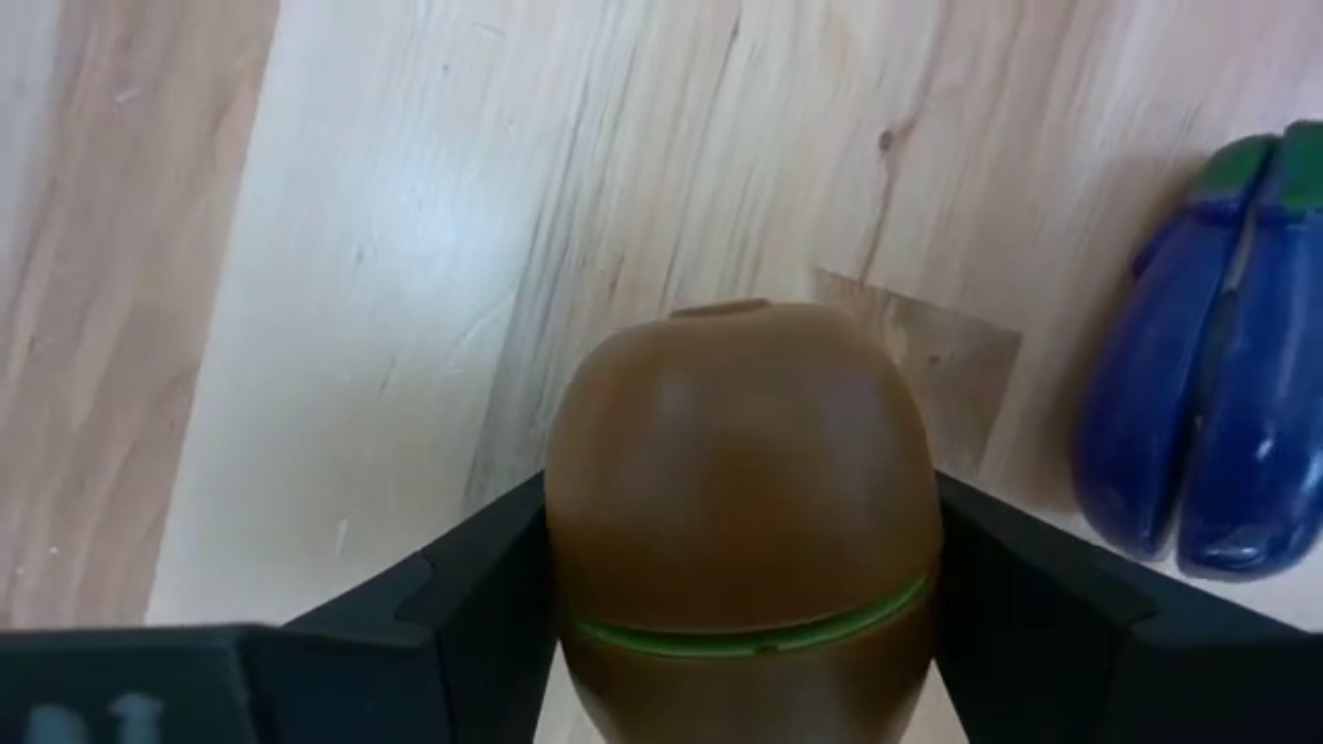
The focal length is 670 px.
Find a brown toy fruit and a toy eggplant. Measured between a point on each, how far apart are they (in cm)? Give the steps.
Brown toy fruit: pixel (747, 517), depth ≈ 7.5 cm
Toy eggplant: pixel (1195, 447), depth ≈ 9.7 cm
Difference in the image plane ≈ 6.9 cm
Depth difference = 9.7 - 7.5 = 2.2 cm
Straight-line distance = sqrt(difference in the image plane^2 + depth difference^2) = sqrt(6.9^2 + 2.2^2) = 7.2 cm
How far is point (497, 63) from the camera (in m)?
0.103
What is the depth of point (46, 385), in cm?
10.2
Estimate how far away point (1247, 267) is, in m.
0.097
